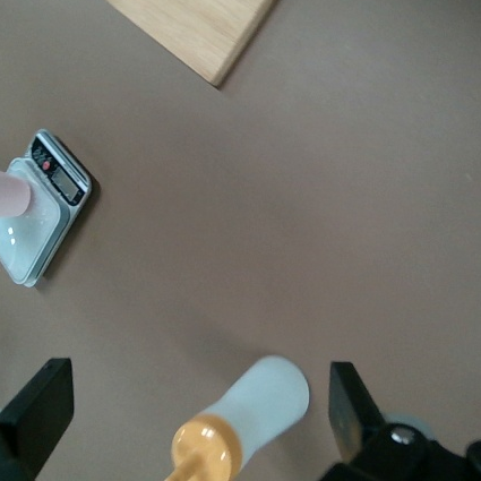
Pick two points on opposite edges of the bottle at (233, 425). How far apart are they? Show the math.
Physical size ≈ 5.0 cm
Edge pixels: (214, 404), (256, 451)
Size in pixels = sqrt((256 - 214)^2 + (451 - 404)^2) = 63 px
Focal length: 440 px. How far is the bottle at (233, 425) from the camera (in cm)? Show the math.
Distance = focal length * physical size / size in pixels = 440 * 5.0 / 63 = 34.9 cm
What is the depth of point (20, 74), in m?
0.710
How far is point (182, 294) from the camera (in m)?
0.531
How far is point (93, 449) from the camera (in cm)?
59.6
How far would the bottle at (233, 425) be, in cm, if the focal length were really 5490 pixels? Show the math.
Distance = focal length * physical size / size in pixels = 5490 * 5.0 / 63 = 435.7 cm
